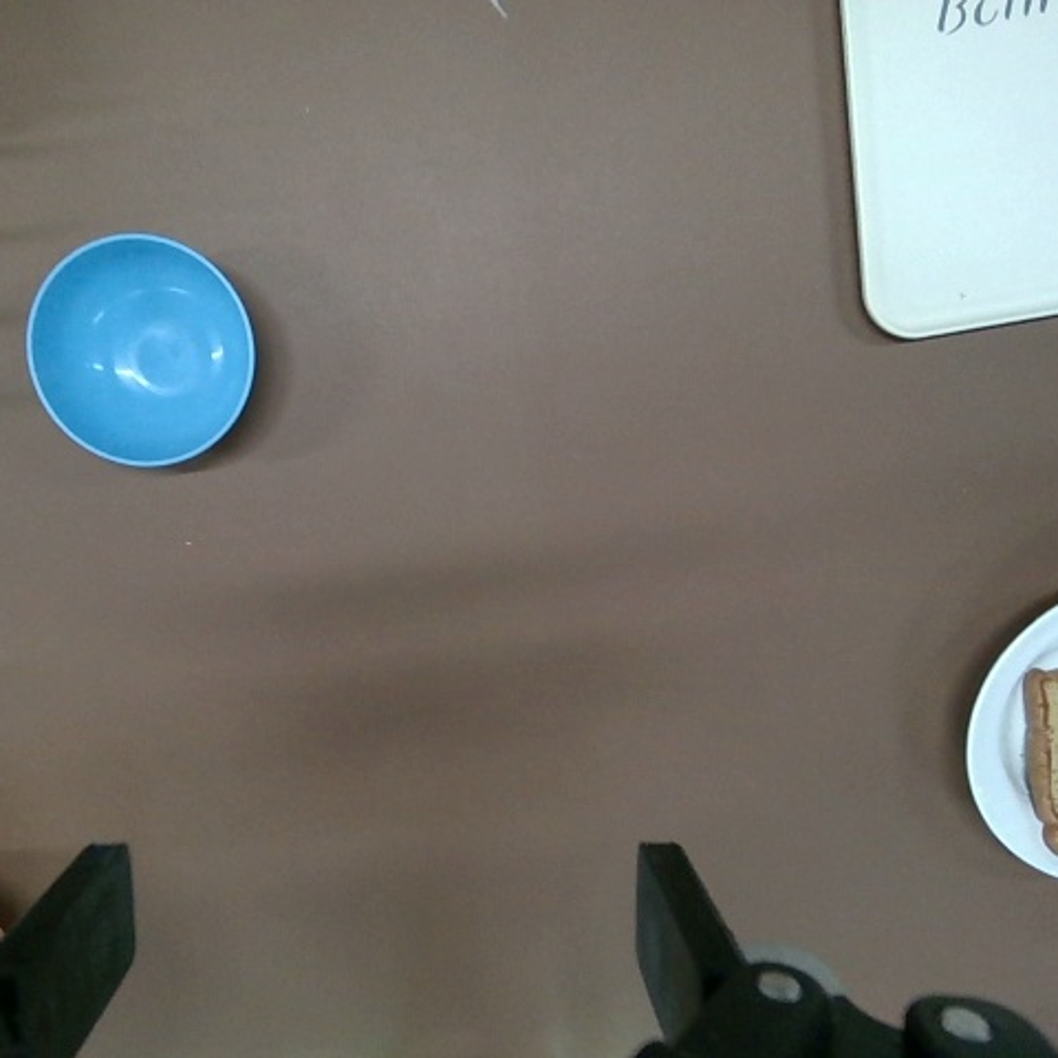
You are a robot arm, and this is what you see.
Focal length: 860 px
If the camera had to face away from the cutting board located at <995, 109>, which way would it rotate, left or right? -> left
The cutting board located at <995, 109> lands on which side, right or left, if the image is flipped side-to-side? -> left
